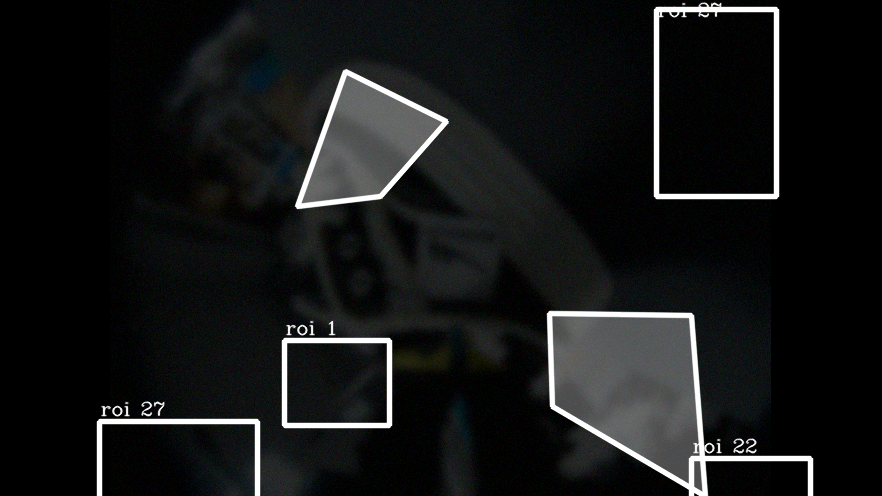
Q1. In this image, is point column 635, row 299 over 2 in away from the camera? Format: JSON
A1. {"value": true}

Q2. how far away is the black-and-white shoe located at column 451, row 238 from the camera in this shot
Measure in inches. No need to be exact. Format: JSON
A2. {"value_in": 3}

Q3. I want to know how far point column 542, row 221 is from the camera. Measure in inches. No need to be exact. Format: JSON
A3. {"value_in": 3}

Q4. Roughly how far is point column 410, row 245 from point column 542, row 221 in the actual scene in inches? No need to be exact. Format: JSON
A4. {"value_in": 2}

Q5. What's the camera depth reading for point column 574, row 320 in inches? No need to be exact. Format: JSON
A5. {"value_in": 4}

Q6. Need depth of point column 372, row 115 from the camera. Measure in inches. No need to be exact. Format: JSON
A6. {"value_in": 3}

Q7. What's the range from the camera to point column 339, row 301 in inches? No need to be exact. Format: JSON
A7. {"value_in": 3}

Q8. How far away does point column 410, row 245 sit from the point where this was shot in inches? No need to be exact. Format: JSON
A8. {"value_in": 4}

